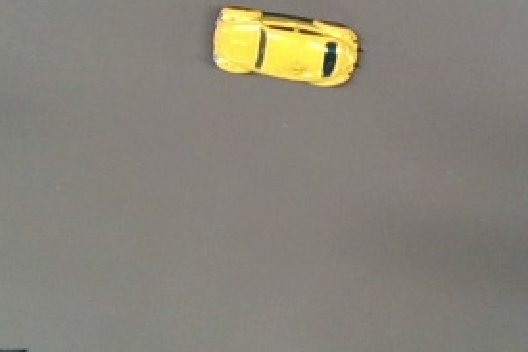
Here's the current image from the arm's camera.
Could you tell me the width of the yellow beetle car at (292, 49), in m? 0.047
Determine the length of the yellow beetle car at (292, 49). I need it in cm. 10.7
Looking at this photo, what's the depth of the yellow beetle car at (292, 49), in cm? 53.2
